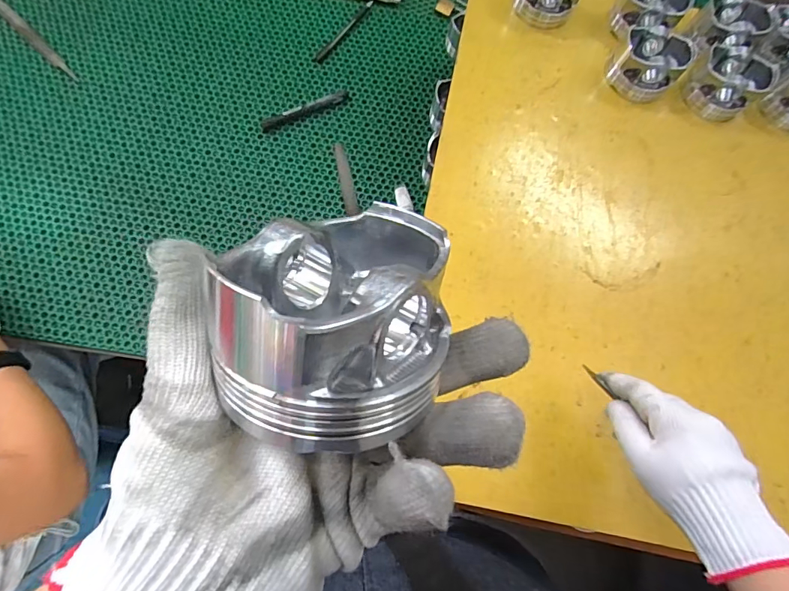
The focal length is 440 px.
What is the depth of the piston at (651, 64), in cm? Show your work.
Edge pixels: (670, 31), (623, 97)
Physical size ≈ 9.7 cm
Size in pixels = √((670 − 623)² + (97 − 31)²) = 81 px
Depth = focal length × physical size / size in pixels = 440 × 9.7 / 81 = 52.7 cm
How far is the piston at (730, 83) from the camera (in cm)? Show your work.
Edge pixels: (682, 84), (776, 84)
Physical size ≈ 11.5 cm
Size in pixels = 776 − 682 = 94 px
Depth = focal length × physical size / size in pixels = 440 × 11.5 / 94 = 53.8 cm
